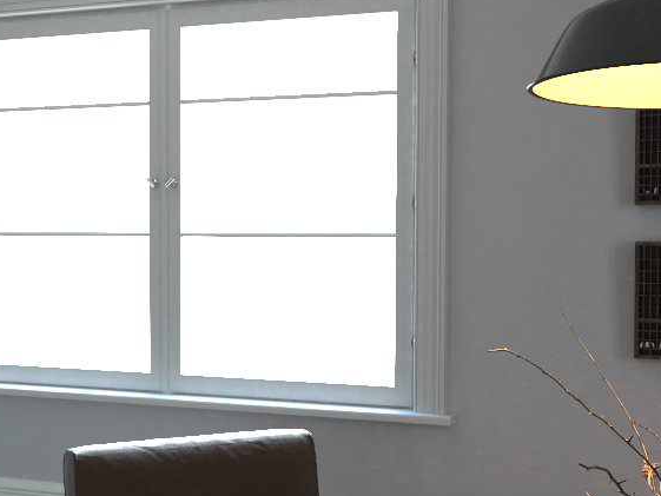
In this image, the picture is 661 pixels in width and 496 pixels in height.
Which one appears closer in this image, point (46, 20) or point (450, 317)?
point (450, 317)

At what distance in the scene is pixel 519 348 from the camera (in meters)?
3.85

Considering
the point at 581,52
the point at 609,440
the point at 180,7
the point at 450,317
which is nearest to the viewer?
the point at 581,52

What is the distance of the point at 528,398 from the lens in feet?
12.6

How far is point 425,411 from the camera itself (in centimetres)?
398

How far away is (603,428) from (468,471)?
1.80 ft

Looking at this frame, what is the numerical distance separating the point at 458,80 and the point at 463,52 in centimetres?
11

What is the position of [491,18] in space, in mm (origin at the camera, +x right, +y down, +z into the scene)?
(602, -855, 3893)

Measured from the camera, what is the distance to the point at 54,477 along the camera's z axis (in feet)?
15.4

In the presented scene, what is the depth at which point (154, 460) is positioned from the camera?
325 centimetres

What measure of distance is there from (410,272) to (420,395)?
18.8 inches

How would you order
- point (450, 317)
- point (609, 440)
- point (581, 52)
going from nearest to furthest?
point (581, 52), point (609, 440), point (450, 317)

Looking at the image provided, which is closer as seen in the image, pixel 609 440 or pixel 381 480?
pixel 609 440

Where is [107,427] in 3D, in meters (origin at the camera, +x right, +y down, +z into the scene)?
(-0.96, 0.78, 4.59)

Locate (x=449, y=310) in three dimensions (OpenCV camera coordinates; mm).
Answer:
(455, 238, 3961)

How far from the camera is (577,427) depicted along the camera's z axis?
376cm

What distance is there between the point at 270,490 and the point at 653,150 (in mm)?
1767

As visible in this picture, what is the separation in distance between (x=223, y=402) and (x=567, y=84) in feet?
9.37

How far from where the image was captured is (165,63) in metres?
4.49

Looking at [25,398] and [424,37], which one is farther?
[25,398]

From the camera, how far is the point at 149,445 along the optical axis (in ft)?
10.8

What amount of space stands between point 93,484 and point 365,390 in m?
1.31

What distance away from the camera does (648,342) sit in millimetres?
3651
